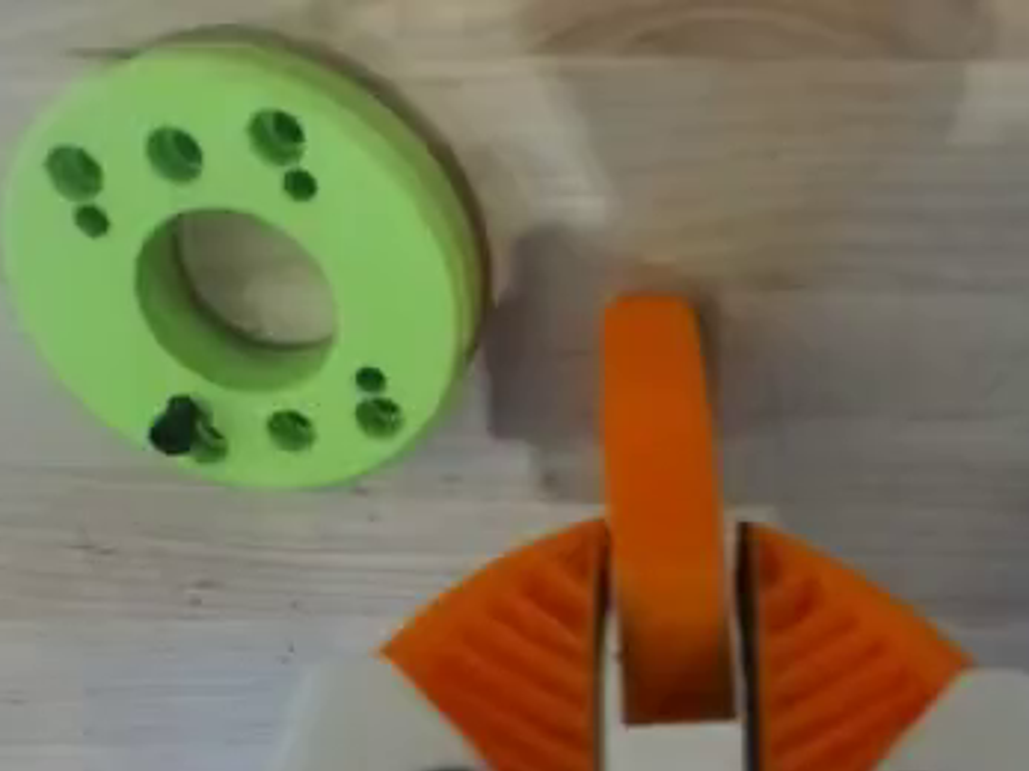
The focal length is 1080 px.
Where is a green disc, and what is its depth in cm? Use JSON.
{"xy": [214, 128], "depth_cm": 19.0}
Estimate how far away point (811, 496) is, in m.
0.261
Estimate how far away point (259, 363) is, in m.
0.227
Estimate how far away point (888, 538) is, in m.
0.269
